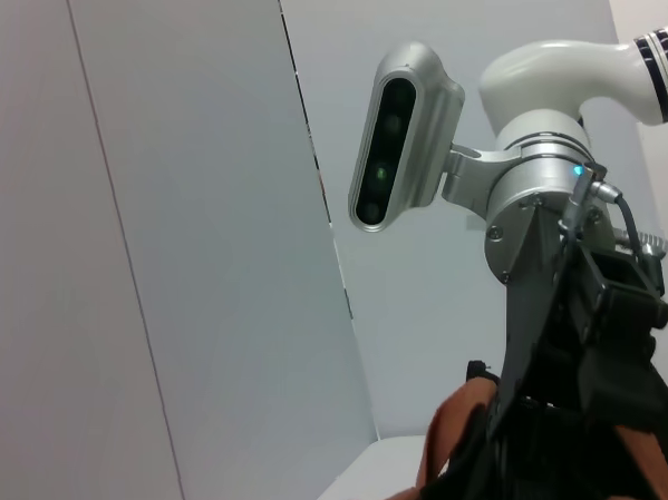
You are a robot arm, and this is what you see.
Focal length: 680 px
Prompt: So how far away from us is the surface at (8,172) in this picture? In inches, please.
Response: 19.0 inches

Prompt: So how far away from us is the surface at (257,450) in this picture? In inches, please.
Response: 27.3 inches

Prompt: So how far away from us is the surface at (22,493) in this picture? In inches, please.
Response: 17.4 inches

